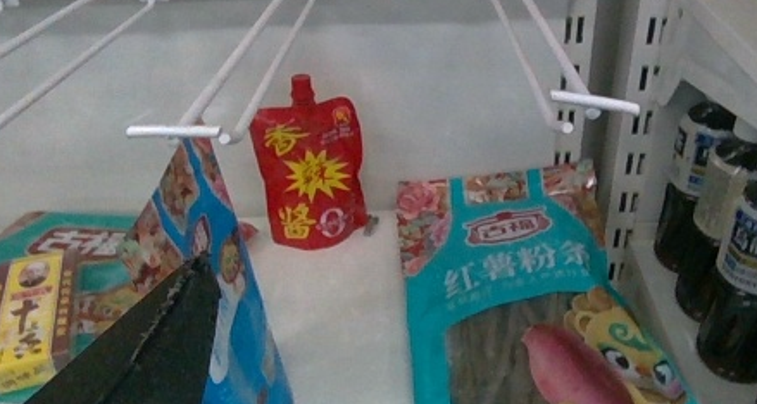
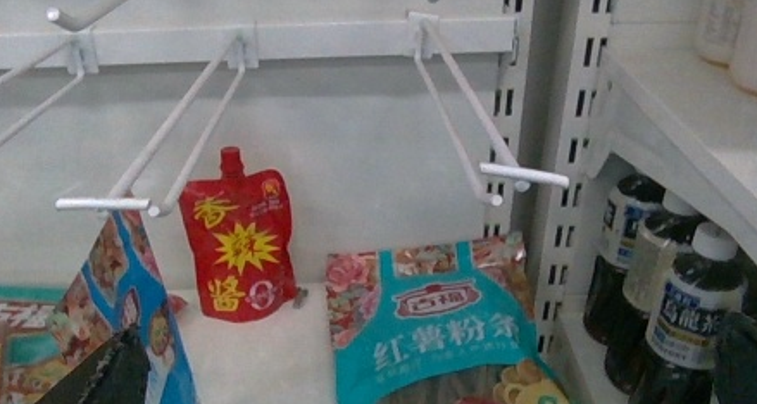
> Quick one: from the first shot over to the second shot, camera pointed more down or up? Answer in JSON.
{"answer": "up"}
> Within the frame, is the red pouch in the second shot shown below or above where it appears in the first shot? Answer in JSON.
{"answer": "below"}
